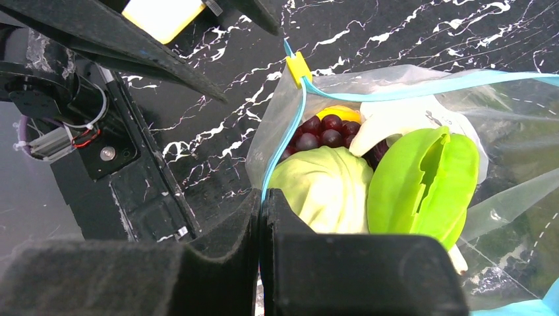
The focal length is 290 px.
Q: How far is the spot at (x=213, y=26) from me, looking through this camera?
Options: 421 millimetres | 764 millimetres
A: 421 millimetres
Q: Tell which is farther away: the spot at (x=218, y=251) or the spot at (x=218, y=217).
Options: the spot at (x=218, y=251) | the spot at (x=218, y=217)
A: the spot at (x=218, y=217)
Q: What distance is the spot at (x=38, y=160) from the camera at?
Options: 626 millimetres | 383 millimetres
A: 383 millimetres
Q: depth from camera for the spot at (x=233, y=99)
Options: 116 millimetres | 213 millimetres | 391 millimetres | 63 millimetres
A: 391 millimetres
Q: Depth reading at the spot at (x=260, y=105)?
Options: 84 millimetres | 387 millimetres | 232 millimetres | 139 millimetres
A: 387 millimetres
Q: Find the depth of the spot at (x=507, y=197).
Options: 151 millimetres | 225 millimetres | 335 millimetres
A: 335 millimetres
